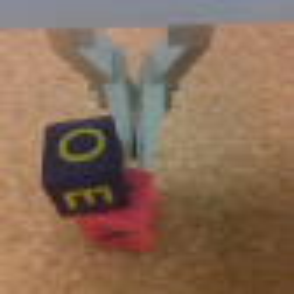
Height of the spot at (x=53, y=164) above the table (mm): 68
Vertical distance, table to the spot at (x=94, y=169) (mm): 74
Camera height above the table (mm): 199
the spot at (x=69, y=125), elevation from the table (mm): 74
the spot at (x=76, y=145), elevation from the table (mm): 74
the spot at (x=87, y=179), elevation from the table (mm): 70
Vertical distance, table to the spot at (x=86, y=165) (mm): 74
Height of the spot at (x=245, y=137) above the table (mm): 0
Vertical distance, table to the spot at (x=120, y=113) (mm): 82
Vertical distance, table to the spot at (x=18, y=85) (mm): 0
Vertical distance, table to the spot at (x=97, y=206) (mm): 47
